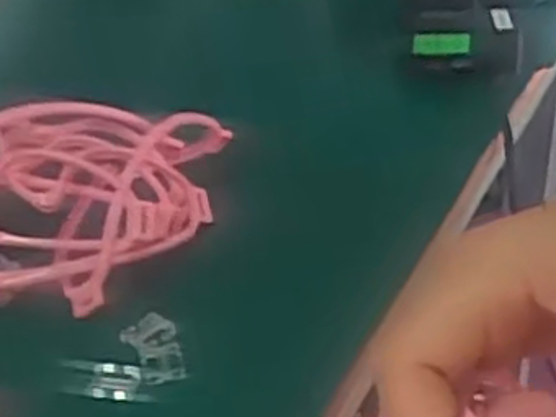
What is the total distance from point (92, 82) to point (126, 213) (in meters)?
0.30

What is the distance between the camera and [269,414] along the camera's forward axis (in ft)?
1.81

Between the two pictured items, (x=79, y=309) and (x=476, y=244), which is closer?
(x=476, y=244)

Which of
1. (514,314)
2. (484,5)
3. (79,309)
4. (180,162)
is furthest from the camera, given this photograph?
(484,5)

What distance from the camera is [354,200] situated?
0.57 meters

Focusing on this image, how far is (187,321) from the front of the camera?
544mm

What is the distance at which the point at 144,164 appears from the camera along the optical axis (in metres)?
0.48

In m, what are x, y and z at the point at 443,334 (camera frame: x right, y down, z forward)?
(0.041, 0.031, 0.235)

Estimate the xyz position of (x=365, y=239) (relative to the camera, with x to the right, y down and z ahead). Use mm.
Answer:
(53, 19, 575)

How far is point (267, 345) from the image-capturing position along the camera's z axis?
56.3 centimetres

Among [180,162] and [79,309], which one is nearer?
[79,309]

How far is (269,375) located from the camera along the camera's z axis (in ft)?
1.84

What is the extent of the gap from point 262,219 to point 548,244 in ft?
1.07

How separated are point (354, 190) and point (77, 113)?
0.16 meters

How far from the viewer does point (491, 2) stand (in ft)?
2.03

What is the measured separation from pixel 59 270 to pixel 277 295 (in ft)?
0.50

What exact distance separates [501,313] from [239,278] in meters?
0.33

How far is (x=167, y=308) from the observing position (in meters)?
0.54

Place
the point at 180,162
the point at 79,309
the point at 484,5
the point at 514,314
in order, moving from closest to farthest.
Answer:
the point at 514,314
the point at 79,309
the point at 180,162
the point at 484,5

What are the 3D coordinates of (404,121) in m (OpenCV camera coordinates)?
(0.076, -0.050, 0.572)

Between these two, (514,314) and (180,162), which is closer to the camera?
(514,314)

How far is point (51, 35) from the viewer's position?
740mm

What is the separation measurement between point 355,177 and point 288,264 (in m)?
0.06
